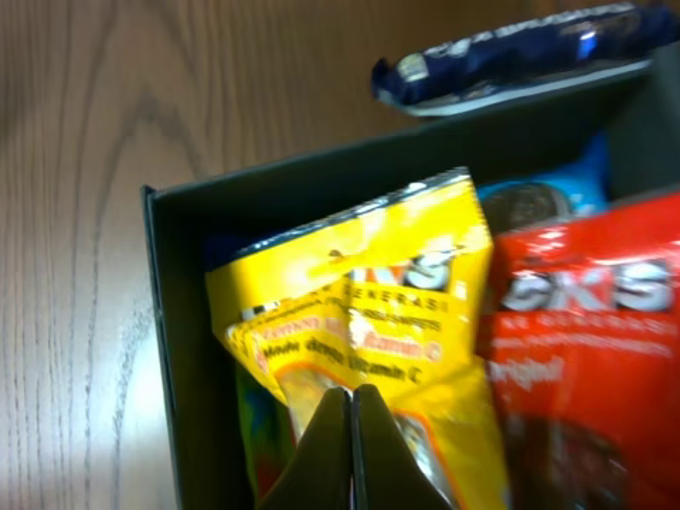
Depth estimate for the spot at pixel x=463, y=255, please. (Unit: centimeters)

15 cm or so.

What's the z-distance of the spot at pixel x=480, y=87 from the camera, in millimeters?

223 mm.

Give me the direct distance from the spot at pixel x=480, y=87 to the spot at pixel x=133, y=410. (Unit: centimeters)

Just about 24 cm.

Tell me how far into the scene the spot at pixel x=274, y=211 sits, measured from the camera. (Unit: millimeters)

Maybe 196 mm.

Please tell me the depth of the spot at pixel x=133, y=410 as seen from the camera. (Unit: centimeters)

The camera is 23 cm from the spot at pixel x=133, y=410.

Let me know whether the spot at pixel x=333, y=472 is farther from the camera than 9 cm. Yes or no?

no

